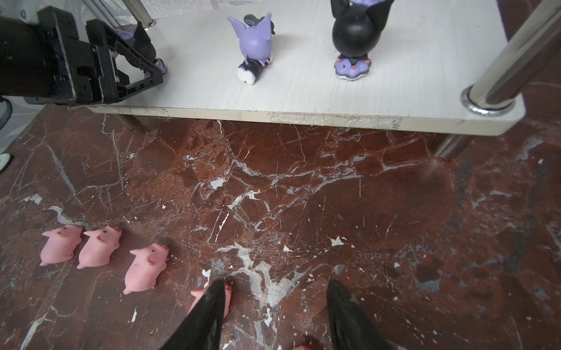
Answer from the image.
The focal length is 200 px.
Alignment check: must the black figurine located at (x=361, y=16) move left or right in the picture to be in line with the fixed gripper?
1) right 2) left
2
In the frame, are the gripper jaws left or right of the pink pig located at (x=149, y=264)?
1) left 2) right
2
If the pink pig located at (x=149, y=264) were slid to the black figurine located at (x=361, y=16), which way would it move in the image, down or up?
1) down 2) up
2
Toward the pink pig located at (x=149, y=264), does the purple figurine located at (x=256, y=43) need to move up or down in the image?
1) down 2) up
1
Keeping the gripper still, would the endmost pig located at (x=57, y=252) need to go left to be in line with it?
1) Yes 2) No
2
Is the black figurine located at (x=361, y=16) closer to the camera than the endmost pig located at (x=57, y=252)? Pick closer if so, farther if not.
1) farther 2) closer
2
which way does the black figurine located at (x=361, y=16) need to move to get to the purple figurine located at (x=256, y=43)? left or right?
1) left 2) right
1
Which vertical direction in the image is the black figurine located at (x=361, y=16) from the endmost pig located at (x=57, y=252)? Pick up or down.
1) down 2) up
2
